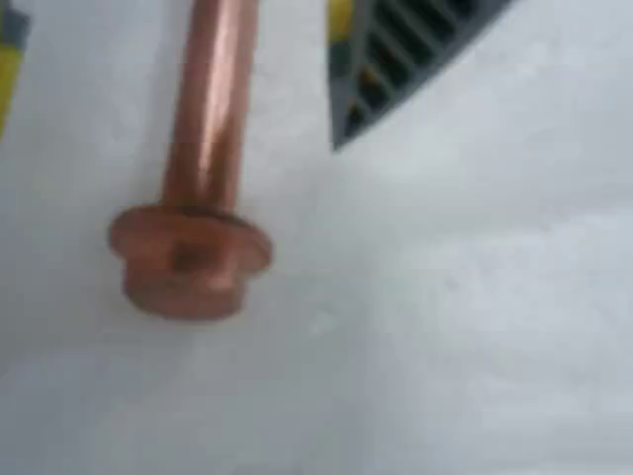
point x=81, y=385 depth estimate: 16.1cm
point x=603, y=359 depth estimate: 14.6cm
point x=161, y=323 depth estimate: 15.3cm
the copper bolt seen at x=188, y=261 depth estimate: 11.1cm
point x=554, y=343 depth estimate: 14.6cm
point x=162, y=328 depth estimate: 15.3cm
